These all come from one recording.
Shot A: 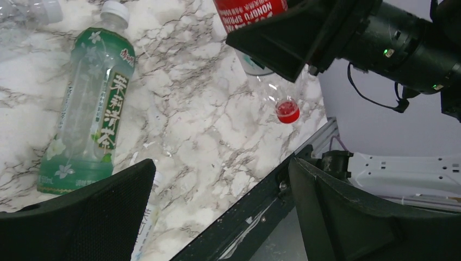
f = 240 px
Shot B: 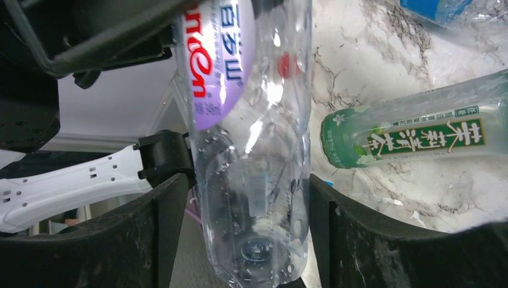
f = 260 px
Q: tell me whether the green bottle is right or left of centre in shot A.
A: left
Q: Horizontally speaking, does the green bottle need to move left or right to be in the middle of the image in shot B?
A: left
